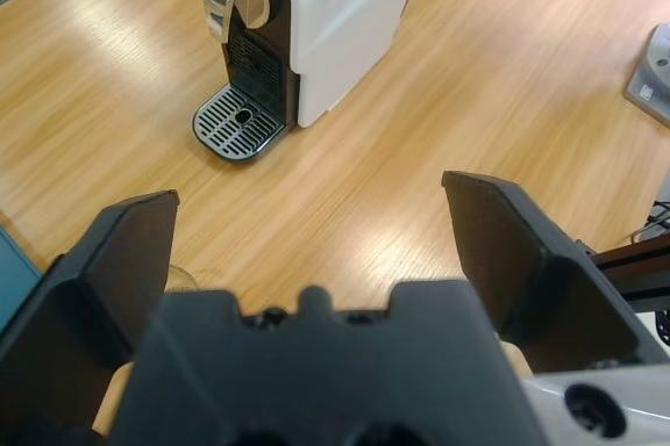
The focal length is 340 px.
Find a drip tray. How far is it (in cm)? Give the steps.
Pixel: (234, 127)
Opposite edges: (205, 104), (263, 149)
Size in pixels = √((263 − 205)² + (149 − 104)²) = 73 px
Physical size ≈ 8.2 cm
Depth = focal length × physical size / size in pixels = 340 × 8.2 / 73 = 38.2 cm
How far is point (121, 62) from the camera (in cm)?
41.9
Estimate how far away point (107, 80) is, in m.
0.408
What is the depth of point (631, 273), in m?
0.271
